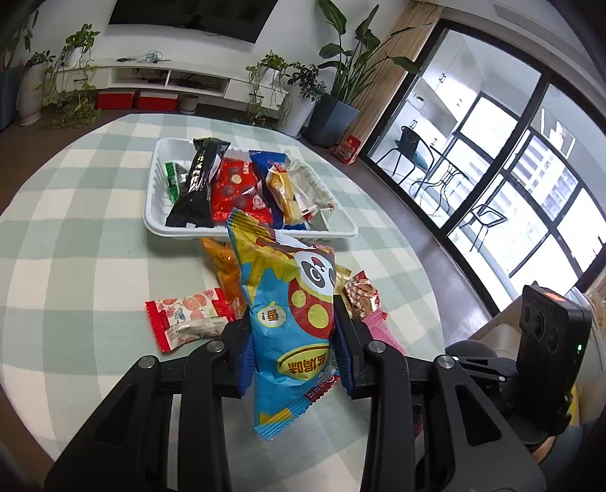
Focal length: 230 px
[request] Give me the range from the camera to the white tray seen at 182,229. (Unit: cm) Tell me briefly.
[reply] Around 19.6 centimetres.
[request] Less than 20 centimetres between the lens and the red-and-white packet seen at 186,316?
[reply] yep
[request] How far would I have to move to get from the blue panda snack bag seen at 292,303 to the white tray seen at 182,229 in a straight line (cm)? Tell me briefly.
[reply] I'd say 15.1 centimetres.
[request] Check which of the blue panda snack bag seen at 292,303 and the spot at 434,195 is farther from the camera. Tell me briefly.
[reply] The spot at 434,195, it's more distant.
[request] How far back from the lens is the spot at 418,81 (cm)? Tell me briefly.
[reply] Estimated at 211.7 centimetres.
